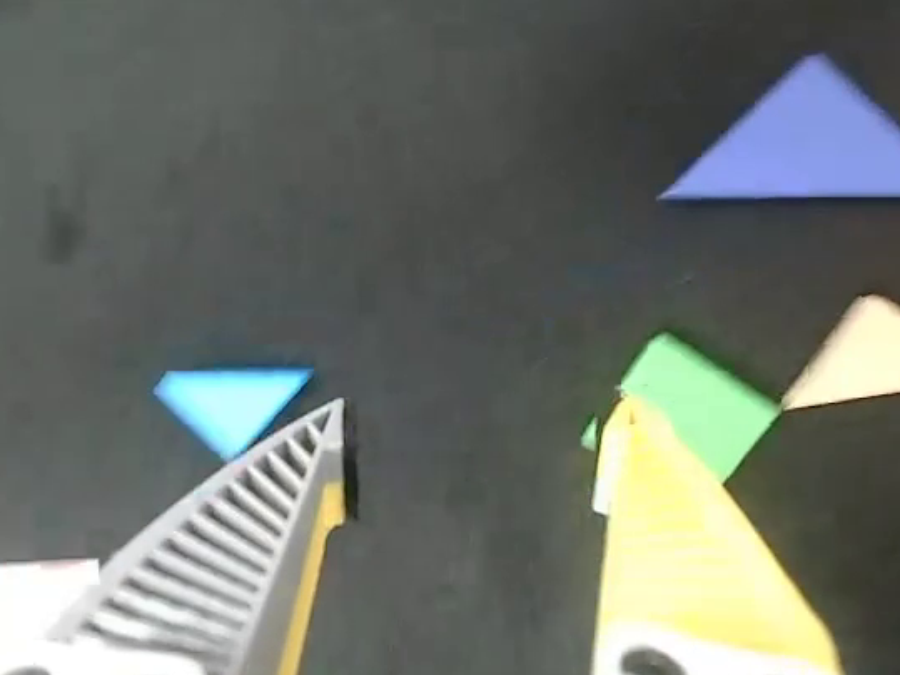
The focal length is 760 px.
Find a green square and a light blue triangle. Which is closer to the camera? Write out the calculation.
Green square: pixel (695, 398), depth ≈ 19.9 cm
Light blue triangle: pixel (232, 401), depth ≈ 23.1 cm
Depths: 19.9 < 23.1
Closer to the camera: green square
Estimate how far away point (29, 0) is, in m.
0.235
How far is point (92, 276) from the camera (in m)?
0.243
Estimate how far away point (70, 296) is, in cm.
24.6
